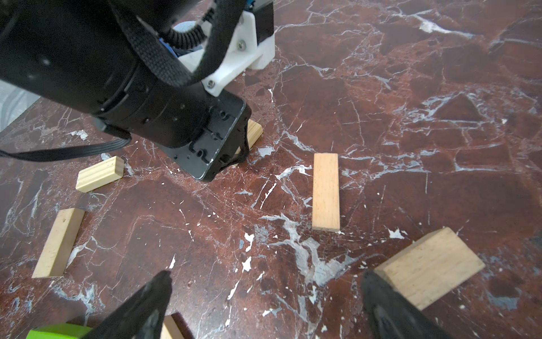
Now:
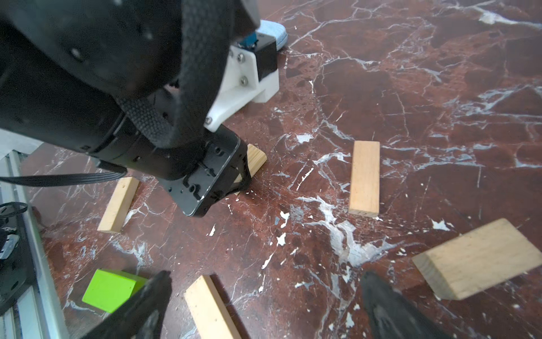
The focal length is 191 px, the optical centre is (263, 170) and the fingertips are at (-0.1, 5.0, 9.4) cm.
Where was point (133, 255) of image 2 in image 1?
[80, 302]
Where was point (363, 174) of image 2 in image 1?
[324, 188]
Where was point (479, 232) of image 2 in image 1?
[428, 243]
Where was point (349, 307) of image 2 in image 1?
[317, 329]
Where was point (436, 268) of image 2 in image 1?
[393, 284]
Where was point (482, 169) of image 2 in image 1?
[429, 175]
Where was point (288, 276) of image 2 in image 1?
[255, 304]
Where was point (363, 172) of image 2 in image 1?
[323, 186]
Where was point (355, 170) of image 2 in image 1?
[316, 185]
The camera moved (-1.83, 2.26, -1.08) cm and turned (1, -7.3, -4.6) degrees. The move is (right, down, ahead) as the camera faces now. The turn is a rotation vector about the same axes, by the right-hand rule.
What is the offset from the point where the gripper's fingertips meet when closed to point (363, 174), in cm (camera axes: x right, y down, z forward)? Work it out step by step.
Match in image 1: (324, 188)
Lens distortion: small
With the camera's turn undone = (324, 188) rotated by (-1, 7.3, 4.6) degrees = (350, 198)
Shift in y = 198 - 174 = 24 px
Pixels from centre = 198 - 170 = 28 px
Depth = (focal length * move down - pixels from centre * move ahead) / shift = (191 * 2.26 - 28 * (-1.08)) / 24 = (431.66 - (-30.24)) / 24 = 461.9 / 24 = 19.2 cm
Right of the camera = (x - centre x) * depth / focal length = (363 - 263) * 19.2 / 191 = 10.1 cm
Down from the camera = (y - centre y) * depth / focal length = (174 - 170) * 19.2 / 191 = 0.4 cm
From the fingertips = (right, down, depth) - fingertips = (10.1, 0.4, 19.2) - (-0.1, 5.0, 9.4) = (10.2, -4.6, 9.8) cm
Would closing now pinch that exact spot? no
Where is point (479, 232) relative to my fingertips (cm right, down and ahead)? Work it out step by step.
Match in image 1: (428, 243)
Lens distortion: small
With the camera's turn undone = (428, 243) rotated by (-1, 7.3, 4.6) degrees = (470, 273)
Shift in y = 273 - 232 = 41 px
Pixels from centre = 273 - 170 = 103 px
Depth = (focal length * move down - pixels from centre * move ahead) / shift = (191 * 2.26 - 103 * (-1.08)) / 41 = (431.66 - (-111.24)) / 41 = 542.9 / 41 = 13.2 cm
Right of the camera ~ 15.0 cm
Down from the camera ~ 4.0 cm
From the fingertips = (right, down, depth) - fingertips = (15.0, 4.0, 13.2) - (-0.1, 5.0, 9.4) = (15.1, -1.0, 3.8) cm
Would closing now pinch that exact spot? no
